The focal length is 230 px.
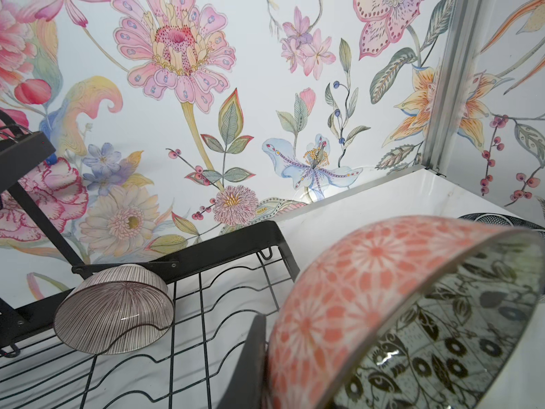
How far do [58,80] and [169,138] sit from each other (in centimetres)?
13.9

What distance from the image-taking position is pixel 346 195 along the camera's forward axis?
1.640ft

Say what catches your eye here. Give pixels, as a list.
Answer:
- patterned bowl (360, 301)

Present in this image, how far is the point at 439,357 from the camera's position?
11.3 cm

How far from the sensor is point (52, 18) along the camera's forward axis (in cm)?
26.6

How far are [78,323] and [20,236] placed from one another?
216 mm

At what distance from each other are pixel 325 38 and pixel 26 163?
0.398m

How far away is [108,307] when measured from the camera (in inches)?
11.62

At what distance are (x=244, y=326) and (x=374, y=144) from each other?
42.7 centimetres

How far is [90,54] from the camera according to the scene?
29.1 centimetres

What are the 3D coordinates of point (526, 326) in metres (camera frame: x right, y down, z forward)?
(0.104, 0.046, 0.093)

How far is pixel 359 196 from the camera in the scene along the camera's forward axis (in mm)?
464

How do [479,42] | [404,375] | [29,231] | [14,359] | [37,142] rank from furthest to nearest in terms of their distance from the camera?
[479,42] > [29,231] > [14,359] > [37,142] > [404,375]

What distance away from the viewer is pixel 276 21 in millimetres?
333

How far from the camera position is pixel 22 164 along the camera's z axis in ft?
0.568

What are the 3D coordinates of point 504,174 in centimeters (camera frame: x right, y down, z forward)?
(43.8, -5.3, 42.2)

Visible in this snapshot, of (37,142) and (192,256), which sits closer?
(37,142)

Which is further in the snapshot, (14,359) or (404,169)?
(404,169)
